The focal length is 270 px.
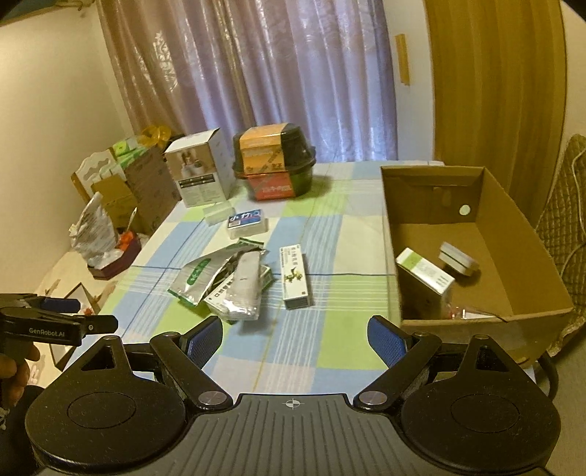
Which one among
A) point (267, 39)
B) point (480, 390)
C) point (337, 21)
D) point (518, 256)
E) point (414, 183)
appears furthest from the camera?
point (267, 39)

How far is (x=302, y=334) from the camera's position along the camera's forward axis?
383mm

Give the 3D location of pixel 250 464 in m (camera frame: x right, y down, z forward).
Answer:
(-0.008, 0.038, 0.038)

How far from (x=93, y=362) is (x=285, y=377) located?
11.96 inches

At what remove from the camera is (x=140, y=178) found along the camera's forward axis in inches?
47.61

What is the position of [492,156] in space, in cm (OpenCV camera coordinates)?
(61.5, -30.1, 64.4)

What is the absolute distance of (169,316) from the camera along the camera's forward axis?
0.45m

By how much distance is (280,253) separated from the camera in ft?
1.60

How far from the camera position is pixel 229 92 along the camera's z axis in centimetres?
138.2

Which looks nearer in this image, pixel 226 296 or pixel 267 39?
pixel 226 296

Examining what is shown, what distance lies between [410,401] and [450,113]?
81.0 cm

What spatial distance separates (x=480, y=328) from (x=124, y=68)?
228.8 cm

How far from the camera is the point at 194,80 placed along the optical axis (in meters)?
1.37

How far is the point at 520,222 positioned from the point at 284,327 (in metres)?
0.39

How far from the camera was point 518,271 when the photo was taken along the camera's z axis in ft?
1.00

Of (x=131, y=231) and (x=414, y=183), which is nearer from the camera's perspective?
(x=414, y=183)

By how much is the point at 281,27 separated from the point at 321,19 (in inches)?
8.90

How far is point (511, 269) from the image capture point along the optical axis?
0.33m

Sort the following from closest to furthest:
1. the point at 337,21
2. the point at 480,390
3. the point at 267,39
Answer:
the point at 480,390 → the point at 337,21 → the point at 267,39

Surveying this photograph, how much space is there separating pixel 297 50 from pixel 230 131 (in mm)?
645

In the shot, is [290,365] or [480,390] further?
[290,365]

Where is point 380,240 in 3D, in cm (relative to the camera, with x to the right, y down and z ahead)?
(16.6, -2.6, 50.5)

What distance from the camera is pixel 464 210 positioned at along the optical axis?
1.549ft
